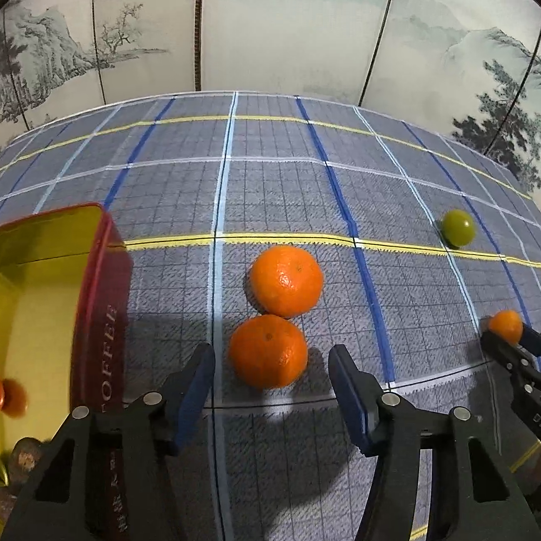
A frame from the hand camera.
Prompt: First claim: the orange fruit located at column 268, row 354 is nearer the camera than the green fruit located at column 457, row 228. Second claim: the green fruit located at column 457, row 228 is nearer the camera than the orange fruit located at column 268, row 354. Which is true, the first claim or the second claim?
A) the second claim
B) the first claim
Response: B

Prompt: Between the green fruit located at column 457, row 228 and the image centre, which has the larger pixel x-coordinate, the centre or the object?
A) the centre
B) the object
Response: B

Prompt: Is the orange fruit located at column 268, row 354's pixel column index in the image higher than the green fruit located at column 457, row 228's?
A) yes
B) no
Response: B

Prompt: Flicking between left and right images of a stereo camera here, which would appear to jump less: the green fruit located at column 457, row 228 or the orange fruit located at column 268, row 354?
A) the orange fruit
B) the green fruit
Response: B

